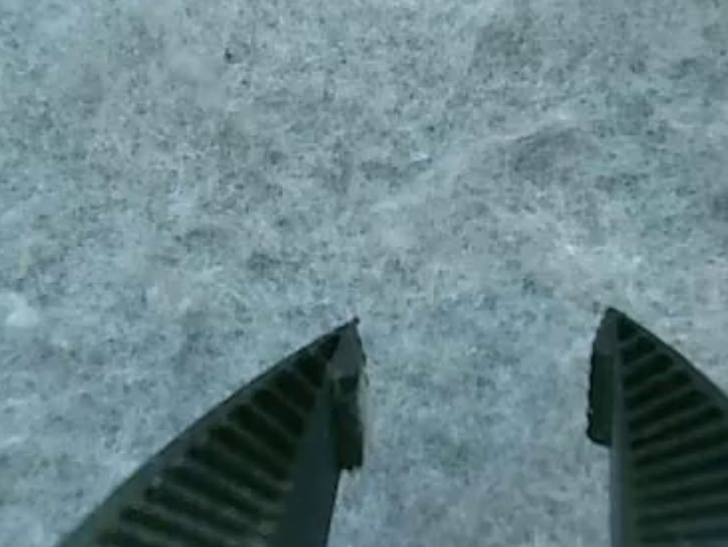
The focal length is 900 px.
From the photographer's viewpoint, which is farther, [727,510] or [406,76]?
[406,76]

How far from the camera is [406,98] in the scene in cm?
14.0

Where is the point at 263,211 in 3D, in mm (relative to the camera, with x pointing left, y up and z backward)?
(16, 10, -144)

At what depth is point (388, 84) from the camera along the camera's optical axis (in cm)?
14.0

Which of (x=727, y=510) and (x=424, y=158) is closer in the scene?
(x=727, y=510)

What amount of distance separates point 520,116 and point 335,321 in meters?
0.043

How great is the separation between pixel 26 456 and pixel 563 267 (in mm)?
92

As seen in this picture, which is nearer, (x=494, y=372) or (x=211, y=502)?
(x=211, y=502)

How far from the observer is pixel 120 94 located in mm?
150

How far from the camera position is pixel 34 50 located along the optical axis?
0.154 metres

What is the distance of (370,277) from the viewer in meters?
0.140

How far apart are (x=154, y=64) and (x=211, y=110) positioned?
0.013 m

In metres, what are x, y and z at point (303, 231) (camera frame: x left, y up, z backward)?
(0.010, 0.007, -0.143)

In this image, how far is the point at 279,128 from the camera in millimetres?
144

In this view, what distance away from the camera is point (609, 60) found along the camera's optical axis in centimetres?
13.3

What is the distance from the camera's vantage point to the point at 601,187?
13.3 cm

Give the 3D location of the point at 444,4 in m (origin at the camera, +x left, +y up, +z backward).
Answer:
(-0.013, 0.042, -0.139)

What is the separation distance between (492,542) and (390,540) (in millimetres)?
15

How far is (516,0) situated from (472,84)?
15 mm

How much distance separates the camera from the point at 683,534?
0.277 ft

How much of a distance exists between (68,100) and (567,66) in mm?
83
